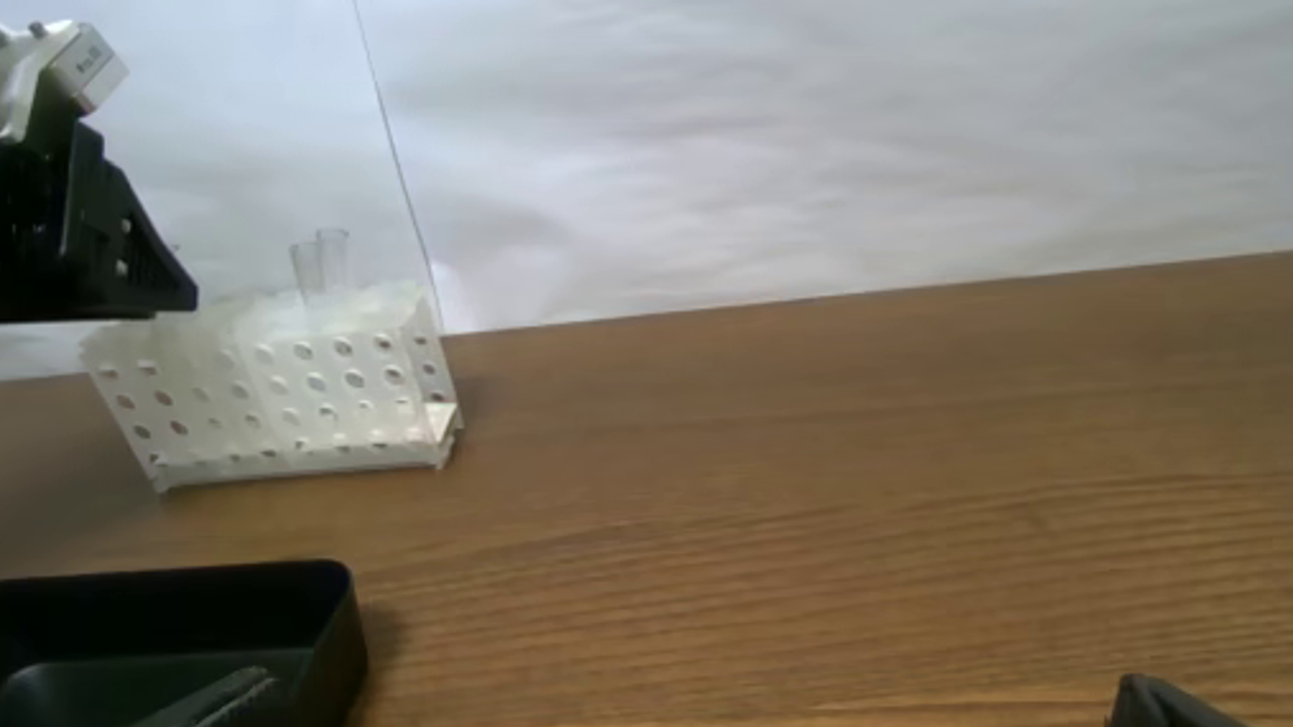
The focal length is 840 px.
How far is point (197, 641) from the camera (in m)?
0.362
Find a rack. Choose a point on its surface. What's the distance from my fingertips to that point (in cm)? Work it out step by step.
Where the fingertips would meet: pixel (700, 723), depth ≈ 9.9 cm
Rack: pixel (269, 394), depth ≈ 45.6 cm
Ahead = object depth - fingertip depth = 45.6 - 9.9 = 35.7 cm
Right of the fingertips ≈ -23.6 cm
Down from the fingertips ≈ -7.1 cm
Distance = √(ahead² + right² + down²) = √(35.7² + (-23.6)² + (-7.1)²) = 43.4 cm
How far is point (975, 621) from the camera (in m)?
0.334
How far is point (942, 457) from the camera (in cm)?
43.3
